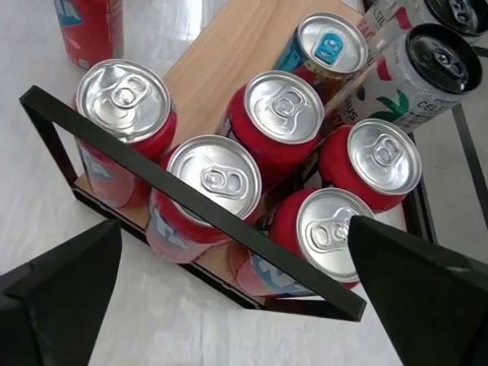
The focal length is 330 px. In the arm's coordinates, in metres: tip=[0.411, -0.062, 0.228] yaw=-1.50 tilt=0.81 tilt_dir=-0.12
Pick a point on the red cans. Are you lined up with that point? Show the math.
Red cans: pixel (214, 193)
Spot straight below the gripper: (167, 300)
Error right in the image ≈ 0.008 m
Error up in the image ≈ 0.042 m
Image right, in the arm's axes = (cos(yaw), sin(yaw)) = (cos(-1.50), sin(-1.50)) = (0.071, -0.997)
Image up, in the arm's axes = (-sin(yaw), cos(yaw)) = (0.997, 0.071)
Move = error right × image right + error up × image up = 0.008 × (0.071, -0.997) + 0.042 × (0.997, 0.071) = (0.042, -0.005) m
New position = tip + move = (0.411, -0.062) + (0.042, -0.005) = (0.453, -0.067) m
Distance to move = √(0.042² + (-0.005)²) = 0.042 m
Lined up (within 0.02 m)? 0.042 ≥ 0.02, so no
